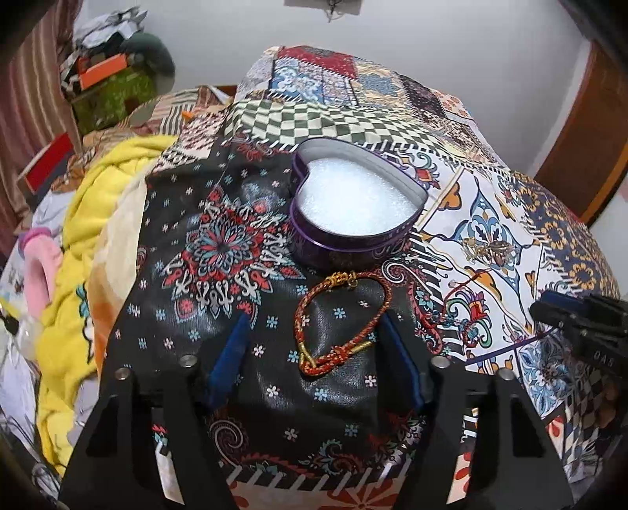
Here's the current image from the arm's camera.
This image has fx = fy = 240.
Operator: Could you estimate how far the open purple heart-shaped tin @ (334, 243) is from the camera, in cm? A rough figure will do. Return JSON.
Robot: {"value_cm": 12}
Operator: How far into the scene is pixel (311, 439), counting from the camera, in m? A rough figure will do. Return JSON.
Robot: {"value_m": 0.08}
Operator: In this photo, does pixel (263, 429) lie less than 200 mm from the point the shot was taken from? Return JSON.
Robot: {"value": true}
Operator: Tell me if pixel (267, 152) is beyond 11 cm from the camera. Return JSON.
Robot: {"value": true}
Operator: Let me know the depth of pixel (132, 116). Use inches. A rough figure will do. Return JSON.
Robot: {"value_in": 26}
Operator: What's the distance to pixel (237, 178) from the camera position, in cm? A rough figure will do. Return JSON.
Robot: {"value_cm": 17}
